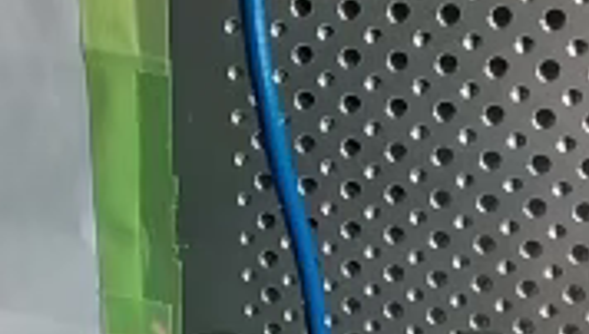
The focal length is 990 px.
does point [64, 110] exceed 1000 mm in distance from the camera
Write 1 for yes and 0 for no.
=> 0
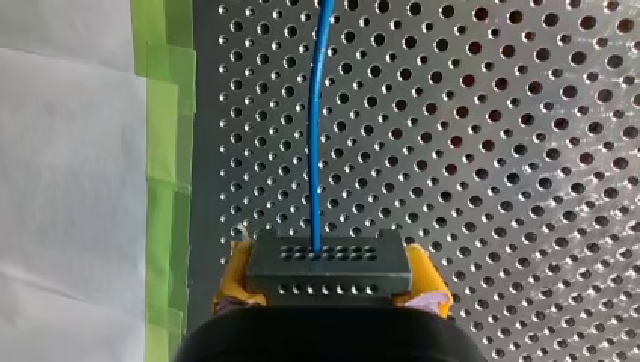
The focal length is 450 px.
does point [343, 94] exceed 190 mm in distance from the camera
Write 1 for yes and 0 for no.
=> 1
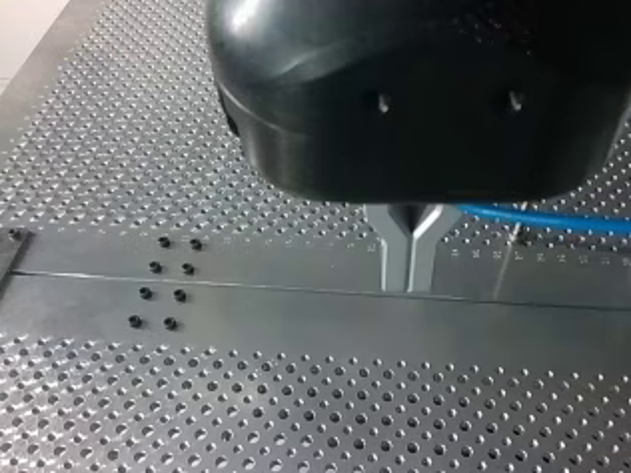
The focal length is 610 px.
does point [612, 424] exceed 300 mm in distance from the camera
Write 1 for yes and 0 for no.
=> 1
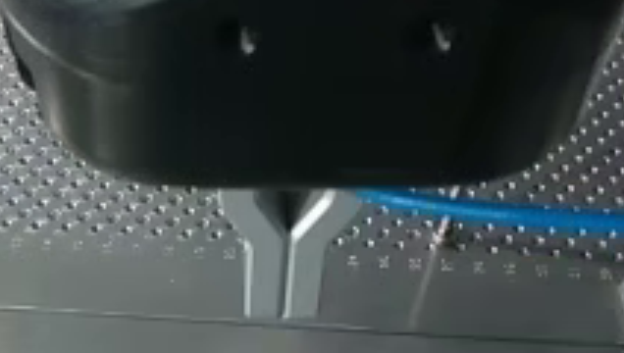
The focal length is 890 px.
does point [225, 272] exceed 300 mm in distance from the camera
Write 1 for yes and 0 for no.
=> 1
